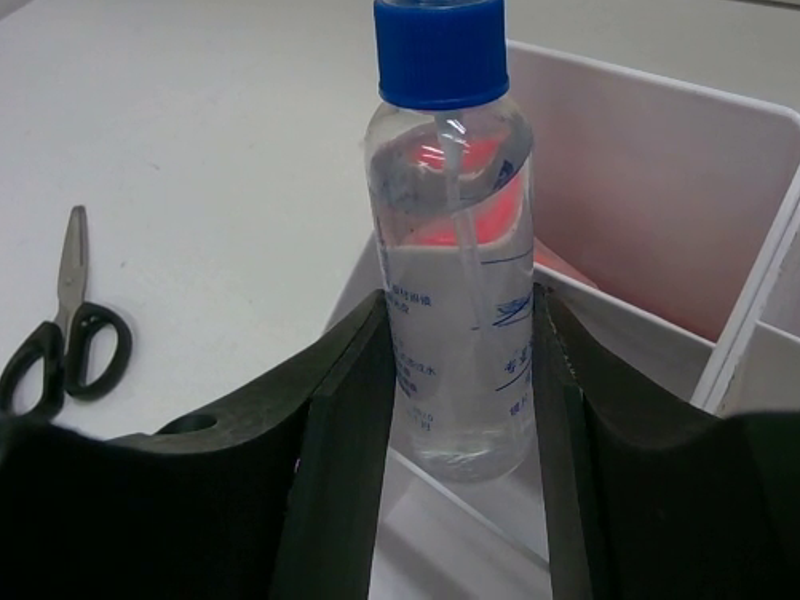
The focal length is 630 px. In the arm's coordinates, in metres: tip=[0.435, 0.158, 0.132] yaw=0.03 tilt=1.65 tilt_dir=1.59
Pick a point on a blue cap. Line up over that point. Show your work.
Blue cap: pixel (441, 42)
Going straight down, the gripper lands at: (466, 302)
Gap right in the picture ~ 0.011 m (as if seen from straight overhead; perspective puts the point's pixel left of the landing spot)
Gap up in the picture ~ -0.002 m
Picture right, in the arm's axes = (cos(yaw), sin(yaw)) = (cos(0.03), sin(0.03)) = (1.000, 0.030)
Picture up, in the arm's axes = (-sin(yaw), cos(yaw)) = (-0.030, 1.000)
Move = gap right * picture right + gap up * picture up = 0.011 * (1.000, 0.030) + (-0.002) * (-0.030, 1.000) = (0.011, -0.002) m
Goal = tip + move = (0.435, 0.158) + (0.011, -0.002) = (0.446, 0.156) m
Length of the move = sqrt(0.011**2 + (-0.002)**2) = 0.011 m
Lined up to begin with (within 0.02 m)? 0.011 < 0.02, so yes
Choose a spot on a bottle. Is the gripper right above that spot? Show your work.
Bottle: pixel (447, 141)
Going straight down, the gripper lands at: (466, 302)
Gap right in the picture ~ 0.009 m (as if seen from straight overhead; perspective puts the point's pixel left of the landing spot)
Gap up in the picture ~ -0.008 m (as if seen from straight overhead; perspective puts the point's pixel above the landing spot)
Picture right, in the arm's axes = (cos(yaw), sin(yaw)) = (cos(0.03), sin(0.03)) = (1.000, 0.030)
Picture up, in the arm's axes = (-sin(yaw), cos(yaw)) = (-0.030, 1.000)
Move = gap right * picture right + gap up * picture up = 0.009 * (1.000, 0.030) + (-0.008) * (-0.030, 1.000) = (0.009, -0.008) m
Goal = tip + move = (0.435, 0.158) + (0.009, -0.008) = (0.444, 0.150) m
Length of the move = sqrt(0.009**2 + (-0.008)**2) = 0.012 m
Lined up (within 0.02 m)? 0.012 < 0.02, so yes
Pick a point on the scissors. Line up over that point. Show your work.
Scissors: pixel (61, 343)
Going straight down, the gripper lands at: (466, 302)
Gap right in the picture ~ -0.237 m
Gap up in the picture ~ 0.086 m (as if seen from straight overhead; perspective puts the point's pixel below the landing spot)
Picture right, in the arm's axes = (cos(yaw), sin(yaw)) = (cos(0.03), sin(0.03)) = (1.000, 0.030)
Picture up, in the arm's axes = (-sin(yaw), cos(yaw)) = (-0.030, 1.000)
Move = gap right * picture right + gap up * picture up = -0.237 * (1.000, 0.030) + 0.086 * (-0.030, 1.000) = (-0.240, 0.079) m
Goal = tip + move = (0.435, 0.158) + (-0.240, 0.079) = (0.195, 0.237) m
Length of the move = sqrt((-0.240)**2 + 0.079**2) = 0.253 m
Lined up to begin with (within 0.02 m)? 0.253 >= 0.02, so no
